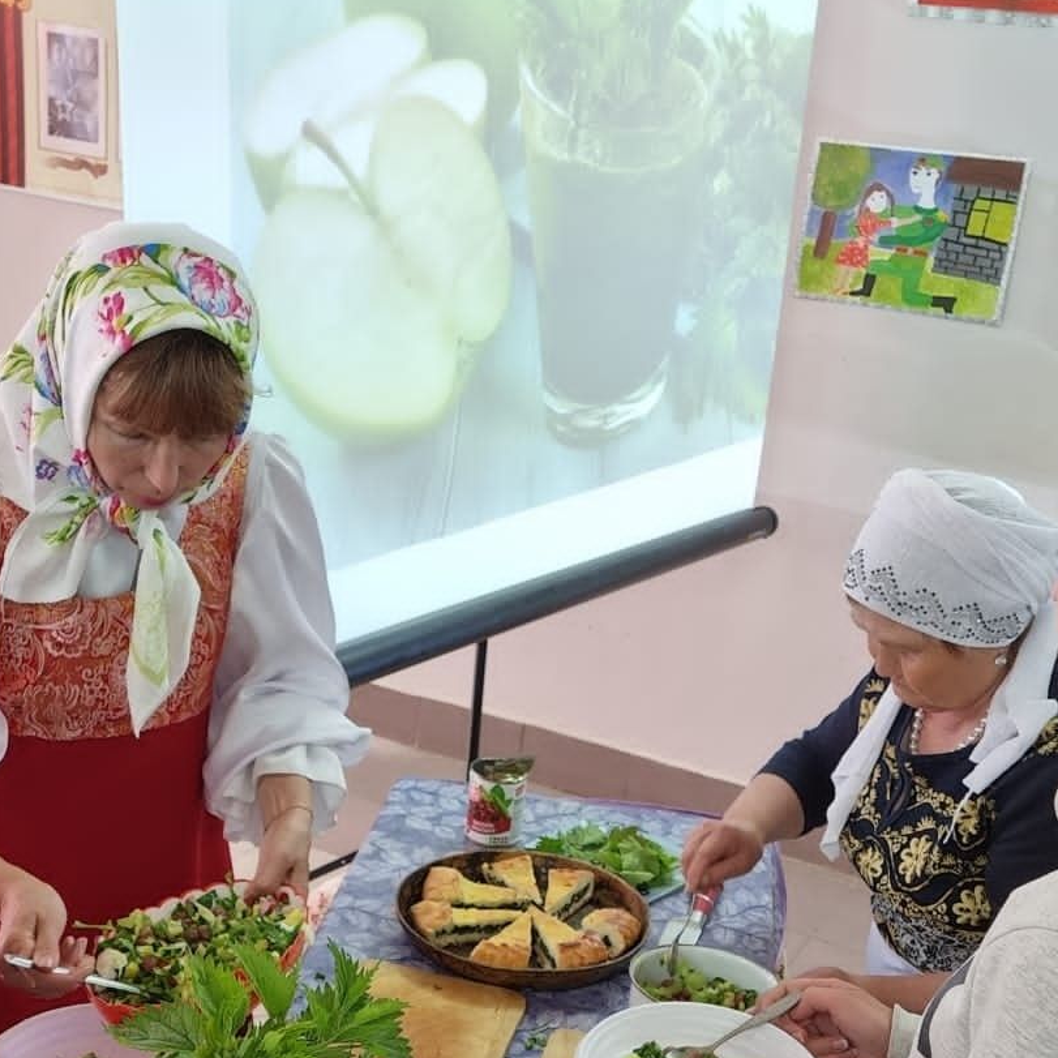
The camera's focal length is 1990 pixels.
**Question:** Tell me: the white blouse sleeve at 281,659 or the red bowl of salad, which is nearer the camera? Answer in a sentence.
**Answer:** It's the red bowl of salad.

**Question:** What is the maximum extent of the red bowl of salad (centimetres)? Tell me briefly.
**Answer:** Roughly 22 cm.

